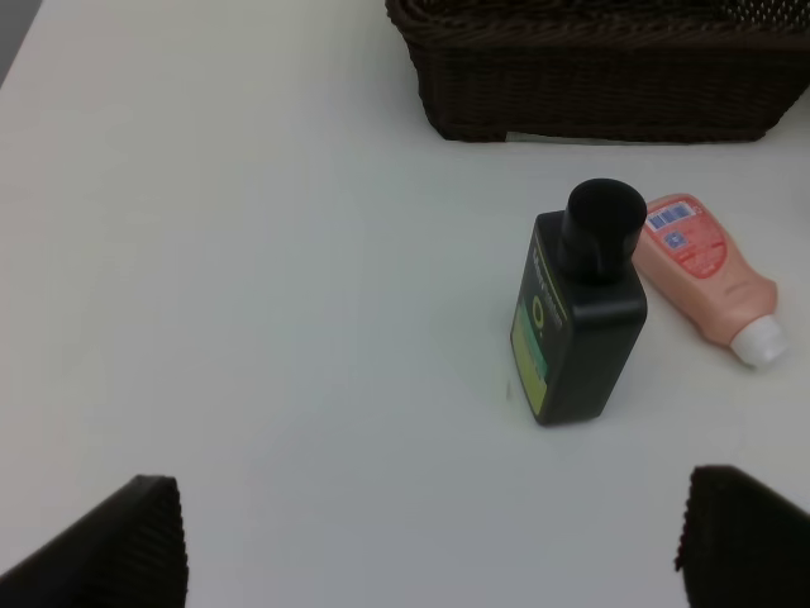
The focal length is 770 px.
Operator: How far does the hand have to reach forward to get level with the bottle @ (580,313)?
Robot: 0.199 meters
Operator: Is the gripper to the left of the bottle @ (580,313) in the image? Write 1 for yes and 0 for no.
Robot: 1
